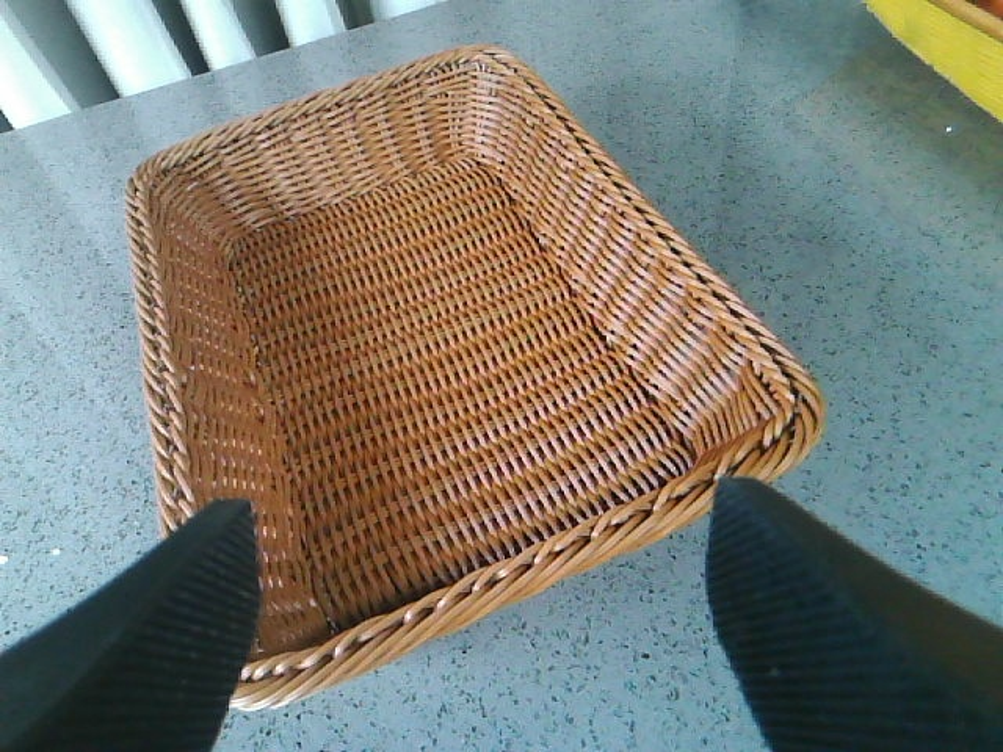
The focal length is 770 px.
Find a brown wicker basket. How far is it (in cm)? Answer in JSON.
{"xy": [433, 340], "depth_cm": 39.6}
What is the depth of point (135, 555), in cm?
35.4
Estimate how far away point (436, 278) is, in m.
0.428
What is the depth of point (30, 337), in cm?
46.0
